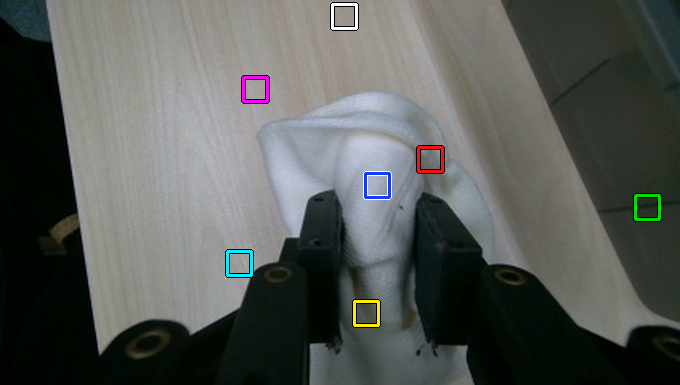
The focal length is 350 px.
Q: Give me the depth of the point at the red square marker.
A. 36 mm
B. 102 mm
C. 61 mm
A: B
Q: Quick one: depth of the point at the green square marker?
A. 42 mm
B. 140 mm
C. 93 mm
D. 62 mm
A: B
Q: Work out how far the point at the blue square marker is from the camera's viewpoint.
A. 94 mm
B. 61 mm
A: A
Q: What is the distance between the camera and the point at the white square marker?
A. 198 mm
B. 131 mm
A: A
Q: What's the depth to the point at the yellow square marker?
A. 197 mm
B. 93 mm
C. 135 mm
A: B
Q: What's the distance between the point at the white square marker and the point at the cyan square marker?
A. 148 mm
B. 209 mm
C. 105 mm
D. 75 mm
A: A
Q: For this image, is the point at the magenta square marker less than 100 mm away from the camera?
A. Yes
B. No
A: B
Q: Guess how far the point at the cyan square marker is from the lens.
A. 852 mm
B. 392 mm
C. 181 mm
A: C
